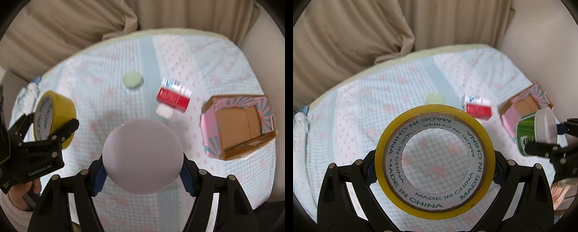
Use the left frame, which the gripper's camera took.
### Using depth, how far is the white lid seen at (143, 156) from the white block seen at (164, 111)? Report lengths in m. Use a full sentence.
The actual distance between the white lid seen at (143, 156) and the white block seen at (164, 111) is close to 0.282 meters.

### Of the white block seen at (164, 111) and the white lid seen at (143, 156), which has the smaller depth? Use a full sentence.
Of the white block seen at (164, 111) and the white lid seen at (143, 156), the lower depth value goes to the white lid.

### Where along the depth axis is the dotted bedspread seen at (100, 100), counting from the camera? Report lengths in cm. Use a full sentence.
The depth of the dotted bedspread seen at (100, 100) is 40.9 centimeters.

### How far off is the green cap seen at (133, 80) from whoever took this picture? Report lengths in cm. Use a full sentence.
From the viewpoint of this photo, the green cap seen at (133, 80) is 39.8 centimeters away.

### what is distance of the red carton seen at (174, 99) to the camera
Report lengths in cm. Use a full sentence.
Measured from the camera, the red carton seen at (174, 99) is 32.9 centimeters away.

